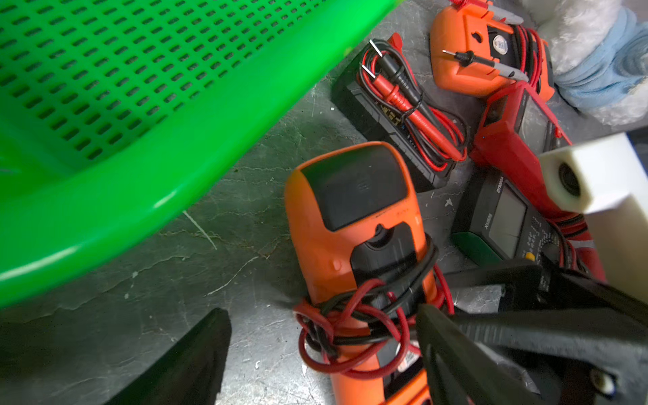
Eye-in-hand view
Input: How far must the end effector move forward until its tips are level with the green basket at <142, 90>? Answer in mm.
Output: 76 millimetres
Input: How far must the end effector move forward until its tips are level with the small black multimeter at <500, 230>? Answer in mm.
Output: 105 millimetres
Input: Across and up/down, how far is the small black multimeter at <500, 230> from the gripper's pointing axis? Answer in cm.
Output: Right 15.8 centimetres; down 3.1 centimetres
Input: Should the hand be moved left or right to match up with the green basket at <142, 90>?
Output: Left
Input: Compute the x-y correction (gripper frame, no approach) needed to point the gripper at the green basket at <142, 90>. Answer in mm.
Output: Left 102 millimetres; up 79 millimetres
